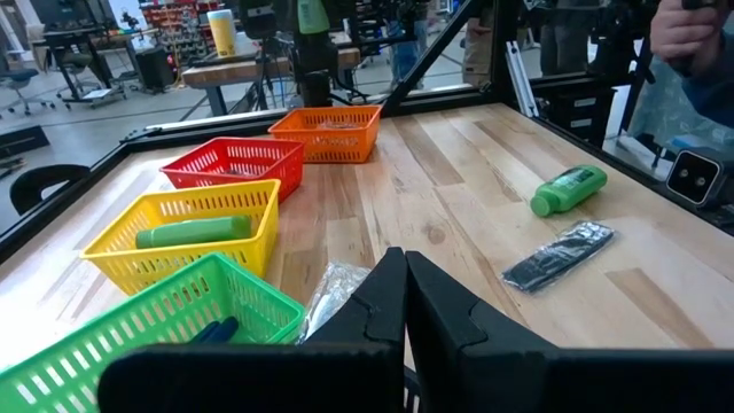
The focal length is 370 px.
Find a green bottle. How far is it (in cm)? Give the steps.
Pixel: (567, 189)
Edges: (559, 176), (576, 205)
Apparent size = √((576 - 559)² + (205 - 176)²) = 34 px
Real size ≈ 4.0 cm
Distance from the camera = focal length · real size / apparent size = 370 · 4.0 / 34 = 43.5 cm
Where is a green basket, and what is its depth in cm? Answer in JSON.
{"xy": [212, 291], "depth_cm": 32.7}
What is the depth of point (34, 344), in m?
0.355
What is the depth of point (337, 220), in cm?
48.9
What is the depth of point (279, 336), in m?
0.236
